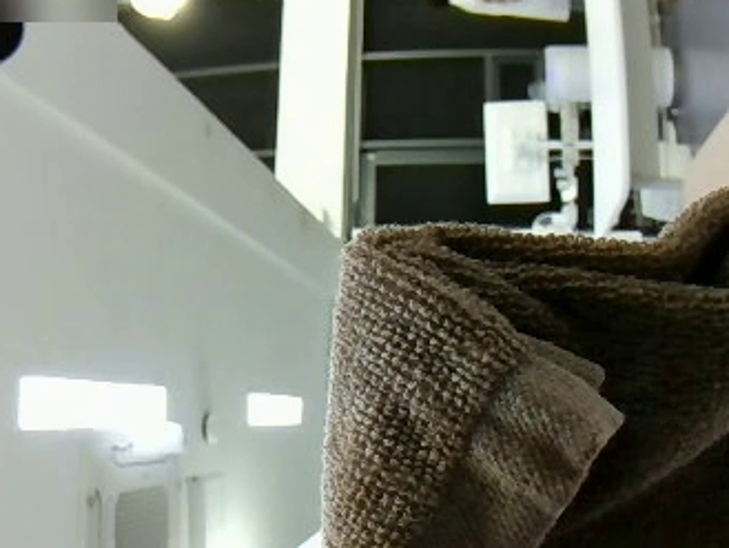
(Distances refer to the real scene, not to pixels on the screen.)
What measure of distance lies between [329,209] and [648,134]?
144.65 inches

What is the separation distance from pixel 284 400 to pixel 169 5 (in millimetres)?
2598

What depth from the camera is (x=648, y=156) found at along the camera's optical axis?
186.7cm

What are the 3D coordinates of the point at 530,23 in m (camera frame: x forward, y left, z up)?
(5.527, -1.176, 1.800)

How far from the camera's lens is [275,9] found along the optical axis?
5.528 meters

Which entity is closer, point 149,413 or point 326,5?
point 149,413

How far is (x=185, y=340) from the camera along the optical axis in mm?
3592

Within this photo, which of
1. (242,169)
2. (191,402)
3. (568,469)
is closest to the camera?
(568,469)

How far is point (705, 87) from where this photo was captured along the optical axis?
3.247 m

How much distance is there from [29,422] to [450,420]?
102.50 inches

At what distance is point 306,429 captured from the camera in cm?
510.6

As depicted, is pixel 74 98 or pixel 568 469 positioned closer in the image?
pixel 568 469

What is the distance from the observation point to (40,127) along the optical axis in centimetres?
258.1

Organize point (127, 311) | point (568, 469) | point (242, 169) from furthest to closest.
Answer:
point (242, 169) → point (127, 311) → point (568, 469)

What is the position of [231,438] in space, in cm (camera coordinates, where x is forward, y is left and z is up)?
(398.1, 67.0, -81.9)

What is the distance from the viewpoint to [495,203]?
513.6cm

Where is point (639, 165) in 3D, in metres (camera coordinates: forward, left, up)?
(1.862, -0.655, 0.271)

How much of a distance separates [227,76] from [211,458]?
2892 millimetres

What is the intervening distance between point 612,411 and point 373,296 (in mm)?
37

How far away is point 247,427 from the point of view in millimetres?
4203

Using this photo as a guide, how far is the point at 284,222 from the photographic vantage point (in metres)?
4.995

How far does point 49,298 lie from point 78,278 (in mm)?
191

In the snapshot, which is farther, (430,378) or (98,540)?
(98,540)
